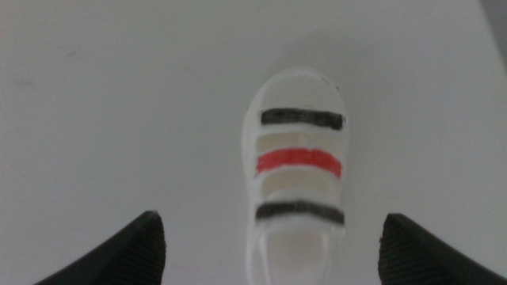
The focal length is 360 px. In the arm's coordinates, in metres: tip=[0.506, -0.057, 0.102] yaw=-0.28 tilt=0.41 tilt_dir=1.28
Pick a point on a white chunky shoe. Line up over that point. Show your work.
White chunky shoe: at (295, 139)
Spot straight below the gripper: (265, 219)
Offset right in the picture ≈ 0.014 m
Offset up in the picture ≈ 0.036 m
Picture right, in the arm's axes = (cos(yaw), sin(yaw)) = (cos(-0.28), sin(-0.28)) = (0.961, -0.276)
Picture up, in the arm's axes = (-sin(yaw), cos(yaw)) = (0.276, 0.961)
Move = offset right · picture right + offset up · picture up = 0.014 · (0.961, -0.276) + 0.036 · (0.276, 0.961) = (0.023, 0.031) m
Target = tip + move = (0.506, -0.057) + (0.023, 0.031) = (0.529, -0.026) m
Length of the move = √(0.023² + 0.031²) = 0.039 m
Lined up to begin with (within 0.02 m)? 0.039 ≥ 0.02, so no
